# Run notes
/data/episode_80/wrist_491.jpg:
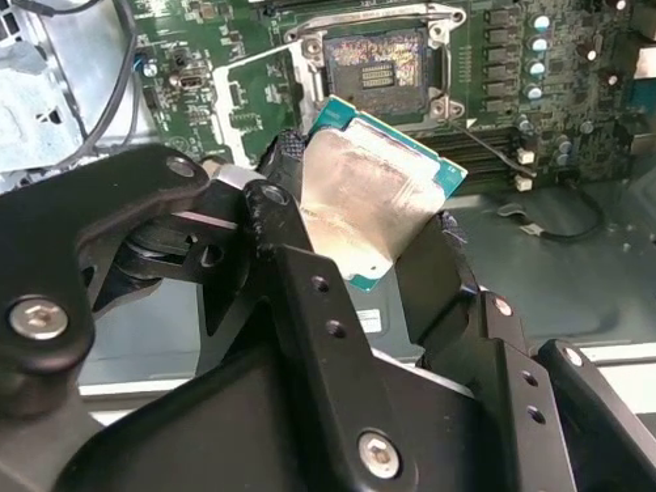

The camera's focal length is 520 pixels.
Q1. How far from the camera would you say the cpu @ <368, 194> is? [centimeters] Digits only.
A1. 14.1

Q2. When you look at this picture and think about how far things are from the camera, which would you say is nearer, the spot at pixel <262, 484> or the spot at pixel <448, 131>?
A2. spot at pixel <262, 484>

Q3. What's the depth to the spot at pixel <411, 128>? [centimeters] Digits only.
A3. 32.6

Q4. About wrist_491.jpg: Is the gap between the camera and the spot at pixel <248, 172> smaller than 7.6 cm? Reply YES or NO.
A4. NO

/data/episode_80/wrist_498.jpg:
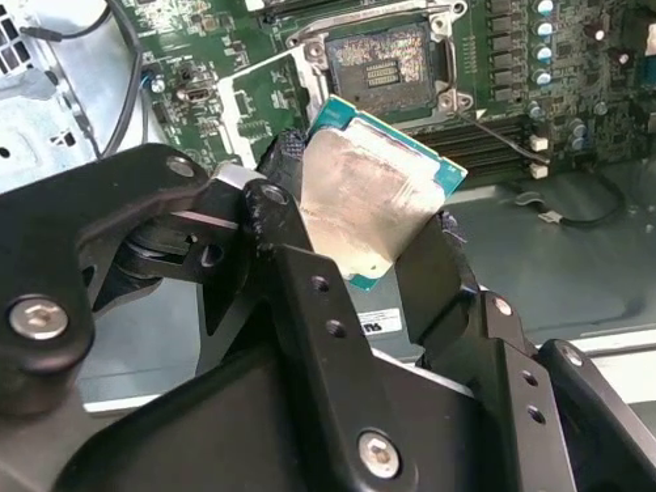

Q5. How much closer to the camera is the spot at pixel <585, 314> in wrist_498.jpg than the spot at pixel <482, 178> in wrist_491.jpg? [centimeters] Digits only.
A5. 9.3

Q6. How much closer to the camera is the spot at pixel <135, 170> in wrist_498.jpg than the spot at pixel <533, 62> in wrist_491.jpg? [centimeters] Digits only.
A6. 20.1

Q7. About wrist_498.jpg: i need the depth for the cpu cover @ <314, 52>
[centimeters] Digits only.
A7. 29.2

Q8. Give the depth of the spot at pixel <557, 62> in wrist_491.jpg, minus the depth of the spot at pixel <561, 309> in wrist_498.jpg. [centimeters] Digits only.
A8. 4.1

